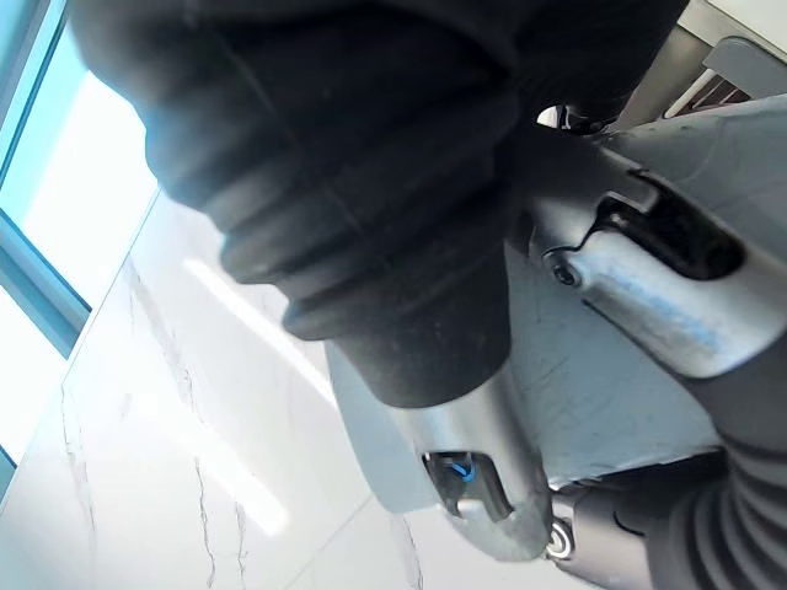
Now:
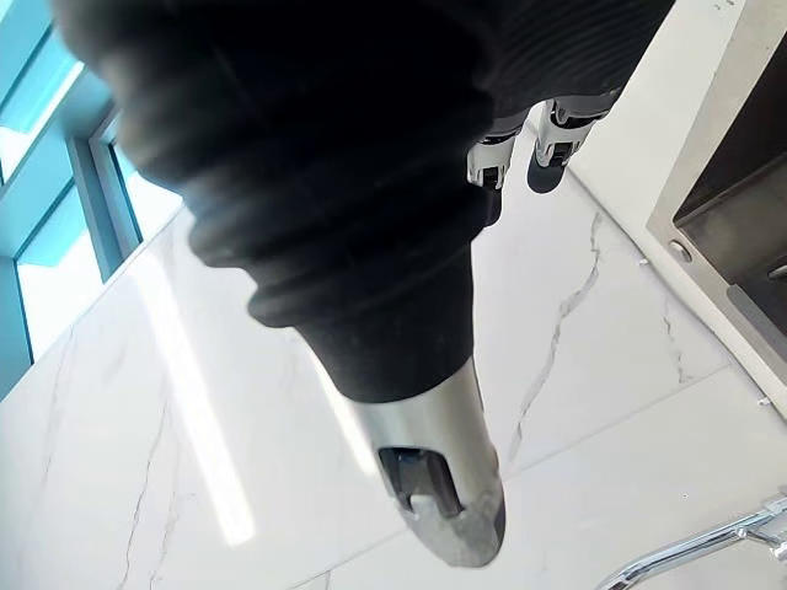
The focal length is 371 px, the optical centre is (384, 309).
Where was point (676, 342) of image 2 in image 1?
hidden
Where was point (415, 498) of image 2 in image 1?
on the gripper
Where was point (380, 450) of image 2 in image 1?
on the gripper
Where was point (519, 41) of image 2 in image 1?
on the gripper
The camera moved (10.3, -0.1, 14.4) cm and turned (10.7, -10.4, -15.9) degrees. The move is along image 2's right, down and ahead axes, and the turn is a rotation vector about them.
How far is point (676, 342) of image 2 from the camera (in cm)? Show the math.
In image 1: hidden, so can't triangulate
Estimated depth ≈ 47.4 cm
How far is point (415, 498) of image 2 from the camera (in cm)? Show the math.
In image 1: it moves with the camera, so can't triangulate
Estimated depth ≈ 6.9 cm
